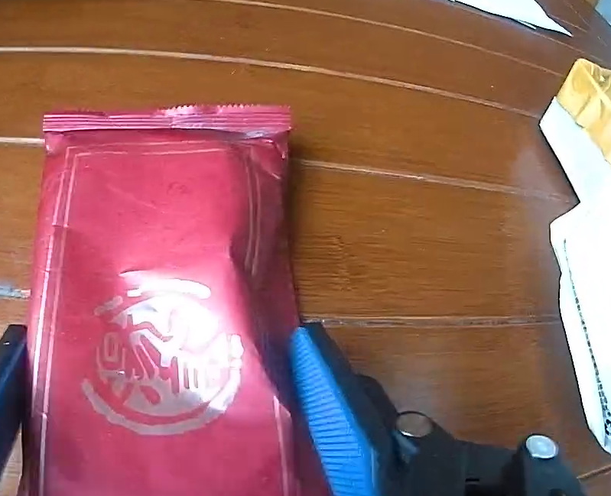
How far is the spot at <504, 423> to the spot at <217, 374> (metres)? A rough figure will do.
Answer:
0.10 meters
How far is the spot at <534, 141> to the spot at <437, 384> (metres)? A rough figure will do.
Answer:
0.16 meters
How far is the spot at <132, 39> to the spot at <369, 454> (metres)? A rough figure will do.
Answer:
0.20 meters
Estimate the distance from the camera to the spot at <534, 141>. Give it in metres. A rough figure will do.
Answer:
0.24 meters
